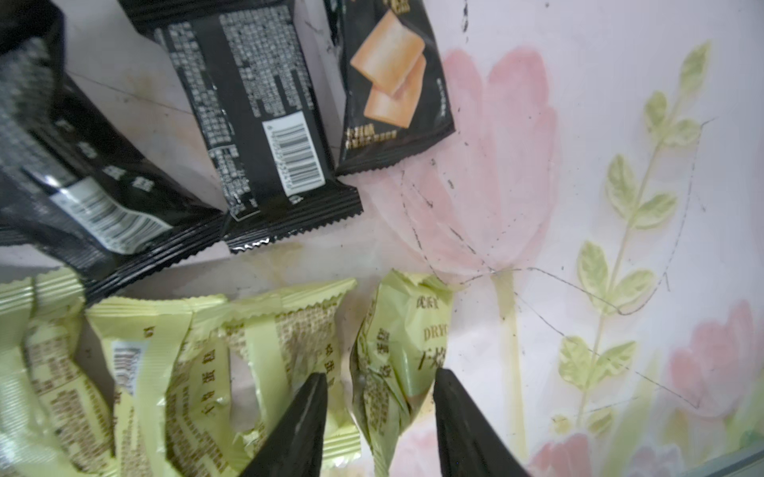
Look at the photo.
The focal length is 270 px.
**How much should the claw move across and up or down to aim at the packet at [399, 350]?**
0.7 cm right; 1.0 cm up

**how far in front of the tool tip is the packet at [399, 350], along the approach**
0.6 cm

